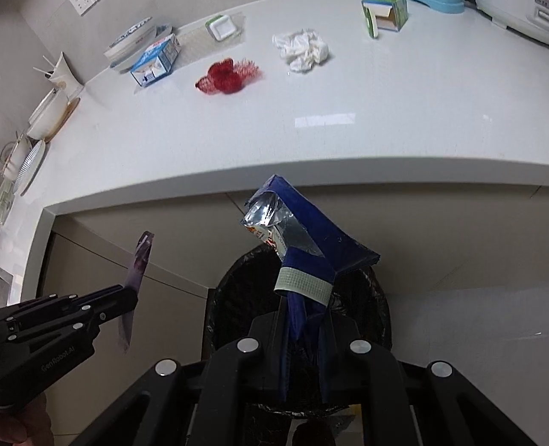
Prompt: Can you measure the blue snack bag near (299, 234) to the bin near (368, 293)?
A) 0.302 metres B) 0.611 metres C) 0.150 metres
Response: A

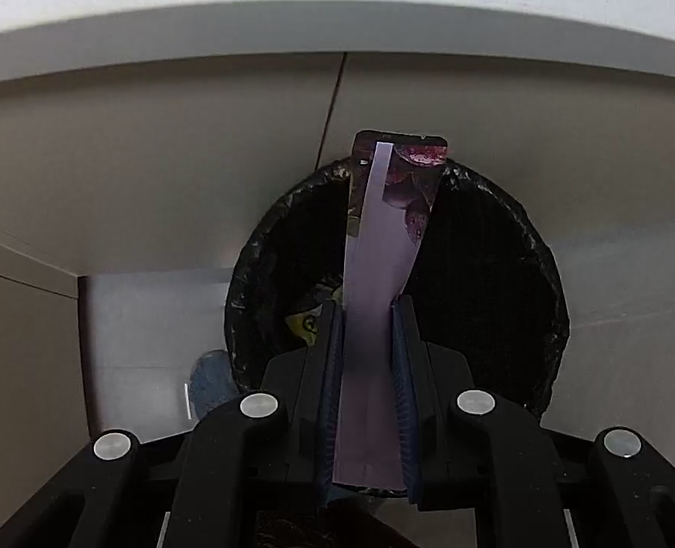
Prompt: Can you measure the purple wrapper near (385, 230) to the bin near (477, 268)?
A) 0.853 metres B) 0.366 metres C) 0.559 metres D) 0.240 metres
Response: B

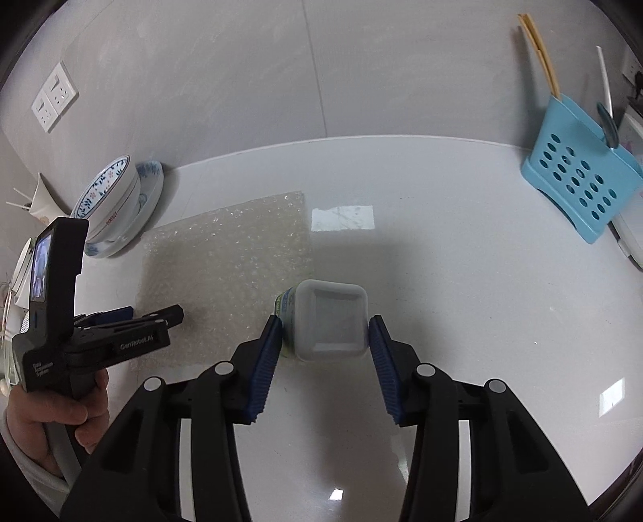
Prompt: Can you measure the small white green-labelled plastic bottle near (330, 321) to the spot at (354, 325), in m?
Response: 0.011 metres

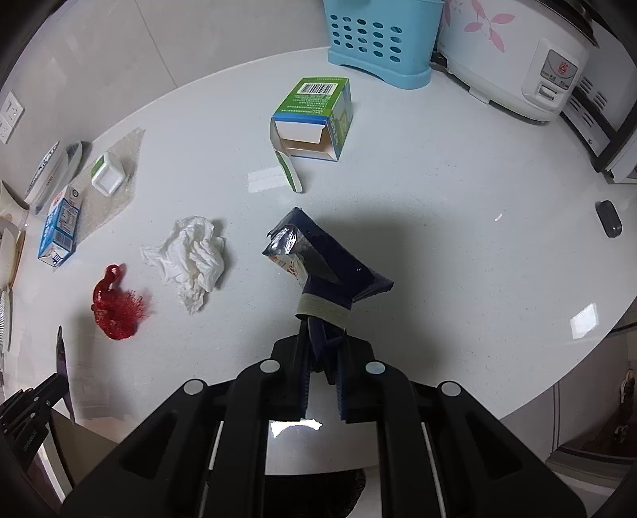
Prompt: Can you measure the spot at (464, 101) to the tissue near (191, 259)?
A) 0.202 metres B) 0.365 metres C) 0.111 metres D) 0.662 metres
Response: B

